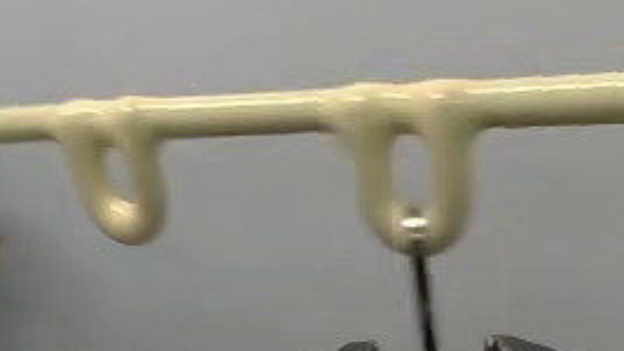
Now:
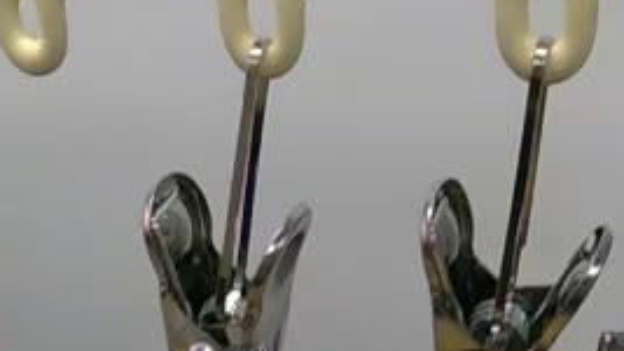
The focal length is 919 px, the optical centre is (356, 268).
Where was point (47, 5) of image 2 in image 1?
moved
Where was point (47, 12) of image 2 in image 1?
moved
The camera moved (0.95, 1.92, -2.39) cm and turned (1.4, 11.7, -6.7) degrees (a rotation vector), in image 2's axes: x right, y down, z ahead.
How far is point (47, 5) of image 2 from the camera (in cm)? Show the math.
Match in image 1: it moved, so can't triangulate
Estimated depth ≈ 19.5 cm
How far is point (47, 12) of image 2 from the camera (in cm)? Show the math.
Match in image 1: it moved, so can't triangulate
Estimated depth ≈ 19.6 cm
